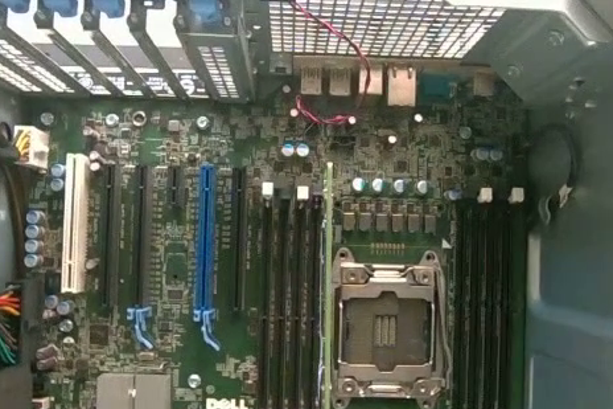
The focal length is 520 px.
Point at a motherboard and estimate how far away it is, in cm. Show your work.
Pixel: (258, 266)
Opposite edges: (47, 317), (521, 284)
Span in pixels = √((521 − 47)² + (317 − 284)²) = 475 px
Actual span ≈ 30.1 cm
Depth = focal length × actual span / span in pixels = 520 × 30.1 / 475 = 33.0 cm
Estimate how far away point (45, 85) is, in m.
0.309
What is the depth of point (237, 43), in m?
0.237
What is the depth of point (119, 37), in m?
0.238
